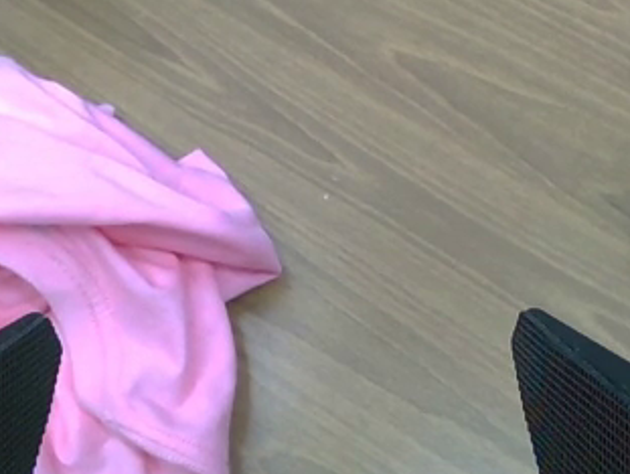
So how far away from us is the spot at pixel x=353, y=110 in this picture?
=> Its depth is about 42.4 cm.
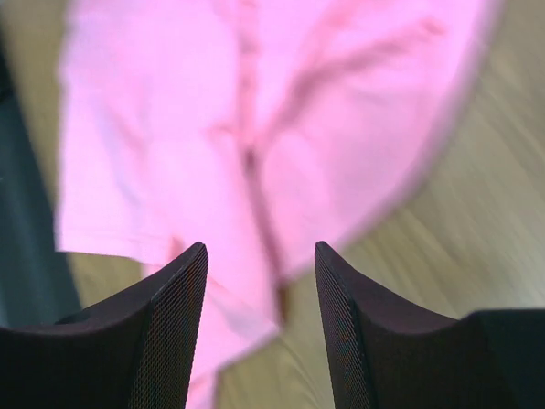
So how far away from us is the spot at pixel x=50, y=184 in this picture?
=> Its depth is about 36.9 cm.
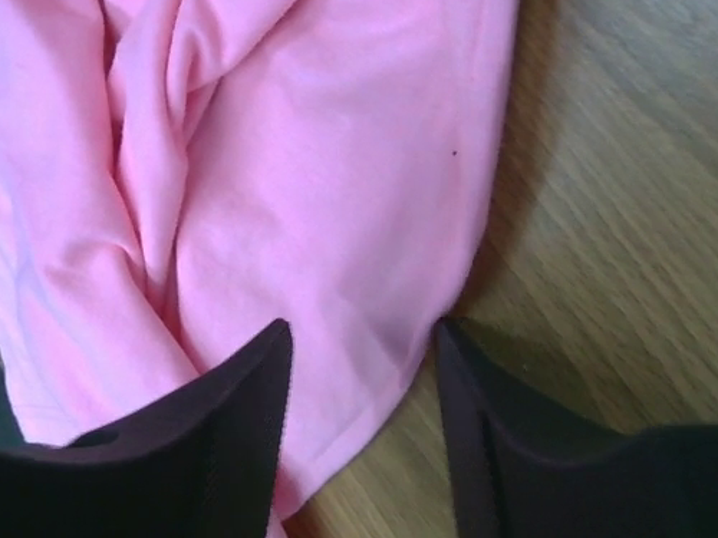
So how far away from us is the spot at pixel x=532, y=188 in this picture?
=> Its depth is about 13.0 cm.
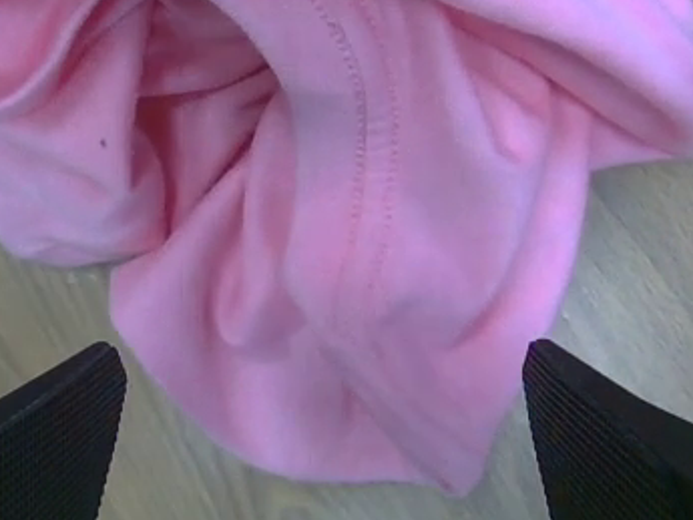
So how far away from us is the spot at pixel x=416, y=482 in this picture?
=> Its depth is about 21.8 cm.
